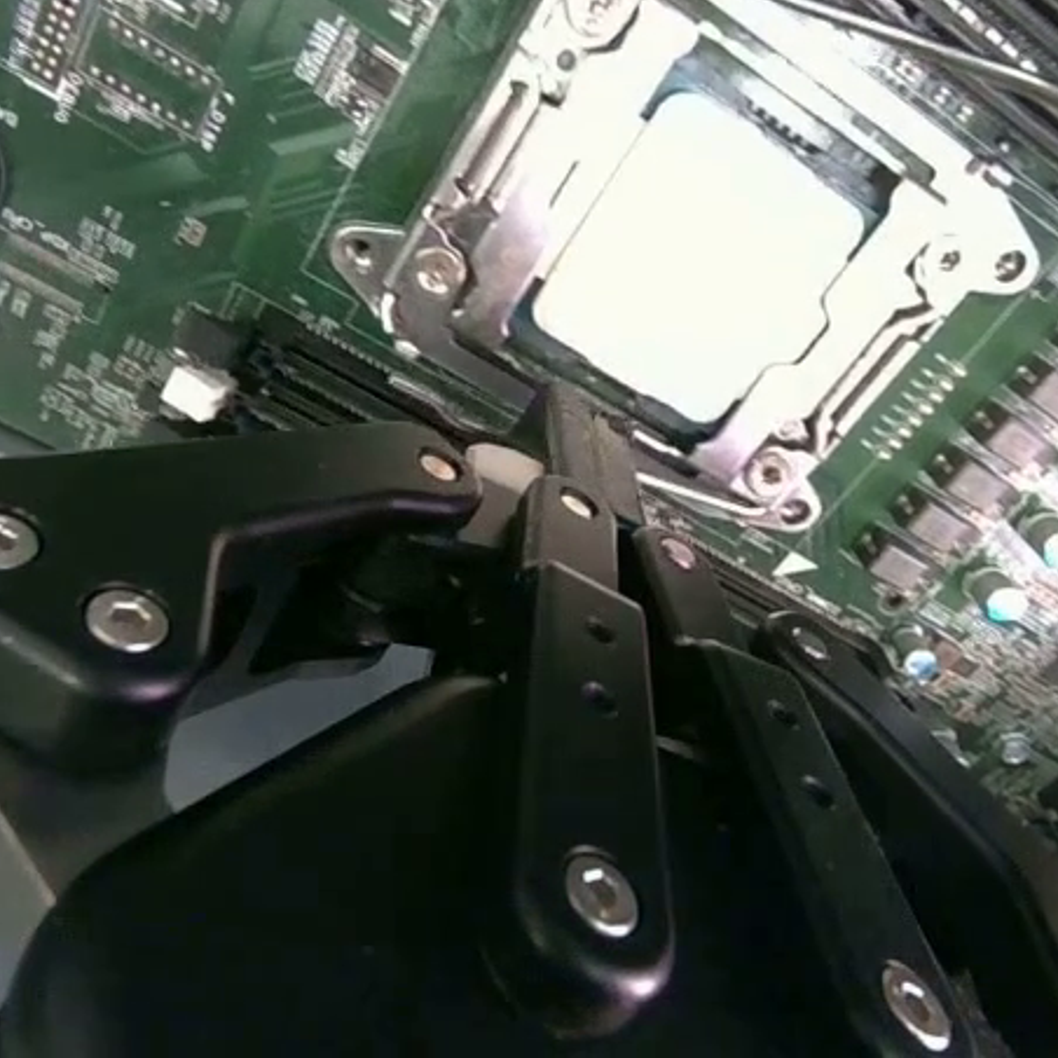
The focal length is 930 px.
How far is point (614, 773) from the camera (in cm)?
7.4
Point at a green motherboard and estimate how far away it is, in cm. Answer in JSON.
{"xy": [176, 169], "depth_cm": 15.1}
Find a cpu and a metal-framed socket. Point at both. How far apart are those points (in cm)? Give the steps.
Cpu: pixel (694, 253), depth ≈ 14.9 cm
Metal-framed socket: pixel (434, 263), depth ≈ 15.2 cm
Difference in the image plane ≈ 4.2 cm
Depth difference = 15.2 - 14.9 = 0.3 cm
Total distance = sqrt(difference in the image plane^2 + depth difference^2) = sqrt(4.2^2 + 0.3^2) = 4.2 cm
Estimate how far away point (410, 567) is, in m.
0.11
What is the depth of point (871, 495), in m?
0.18
